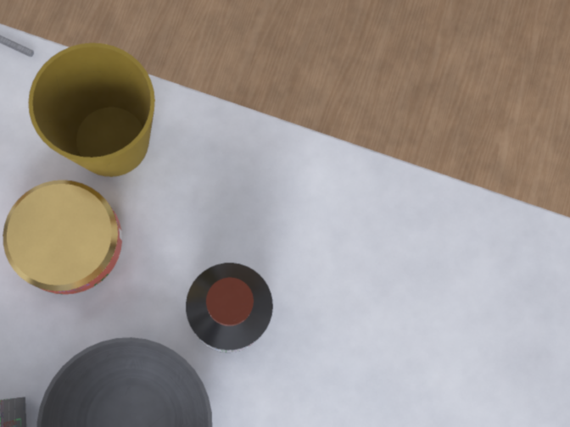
- Please identify which of the can @ (62,237) and the bottle @ (229,307) is nearest the camera.
- The bottle.
- Need depth of pixel (66,75) from the camera. (Unit: centimetres) Roughly is fine. Write numbers in words.
- Fifty-eight centimetres.
- What distance separates pixel (58,85) from the camera? (Unit: centimetres) Roughly is fine. Write numbers in words.
- Fifty-eight centimetres.
- camera to the cup @ (94,108) distance pls
(Unit: centimetres) Roughly is fine. Write numbers in words.
- Sixty-four centimetres.
- distance from camera to pixel (271,280)? (Unit: centimetres) Roughly is fine. Write numbers in words.
- Sixty-three centimetres.
- 30 centimetres: is pixel (231,252) farther than that from the camera? Answer yes or no.
- Yes.
